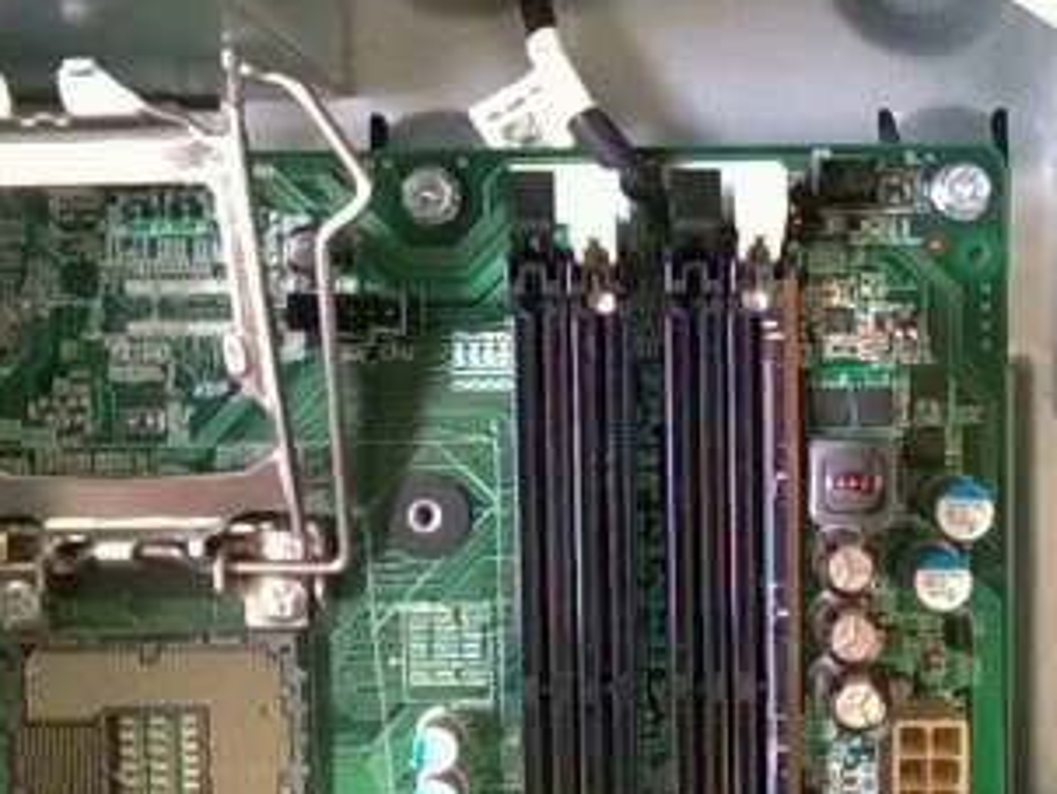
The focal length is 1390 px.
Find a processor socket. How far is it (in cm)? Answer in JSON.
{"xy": [152, 788], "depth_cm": 19.0}
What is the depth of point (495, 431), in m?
0.189
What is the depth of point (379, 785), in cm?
19.2
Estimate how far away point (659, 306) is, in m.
0.183
